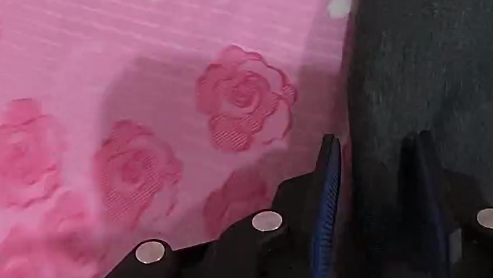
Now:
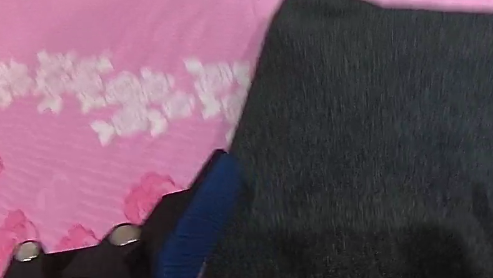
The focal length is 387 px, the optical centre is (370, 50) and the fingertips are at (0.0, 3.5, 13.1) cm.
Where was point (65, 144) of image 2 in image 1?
out of view
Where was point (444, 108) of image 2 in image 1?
out of view
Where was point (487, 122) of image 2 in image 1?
out of view
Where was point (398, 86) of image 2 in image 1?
out of view
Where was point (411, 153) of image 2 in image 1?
out of view
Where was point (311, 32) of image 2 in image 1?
out of view
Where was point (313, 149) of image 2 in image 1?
[461, 54]
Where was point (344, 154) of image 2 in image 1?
out of view
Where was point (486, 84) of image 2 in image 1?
out of view
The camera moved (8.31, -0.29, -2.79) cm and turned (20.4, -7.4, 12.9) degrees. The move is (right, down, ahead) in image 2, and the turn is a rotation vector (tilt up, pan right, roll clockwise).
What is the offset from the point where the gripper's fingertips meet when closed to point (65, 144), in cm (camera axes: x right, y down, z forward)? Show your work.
Same point in image 1: out of view, so can't triangulate
Depth by eye ≈ 17.1 cm
Right of the camera ≈ -18.1 cm
Down from the camera ≈ 5.6 cm
From the fingertips = (right, down, depth) - fingertips = (-18.1, 5.6, 17.1) - (0.0, 3.5, 13.1) = (-18.1, 2.1, 4.0) cm
If I closed now, would that point be between the fingertips? no
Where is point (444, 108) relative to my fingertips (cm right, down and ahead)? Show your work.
Same point in image 1: out of view, so can't triangulate
Depth by eye ≈ 17.3 cm
Right of the camera = (x - centre x) * depth / focal length = (444 - 370) * 17.3 / 387 = 3.3 cm
Down from the camera = (y - centre y) * depth / focal length = (108 - 50) * 17.3 / 387 = 2.6 cm
From the fingertips = (right, down, depth) - fingertips = (3.3, 2.6, 17.3) - (0.0, 3.5, 13.1) = (3.3, -0.9, 4.2) cm
If I closed now, would that point be between the fingertips? no
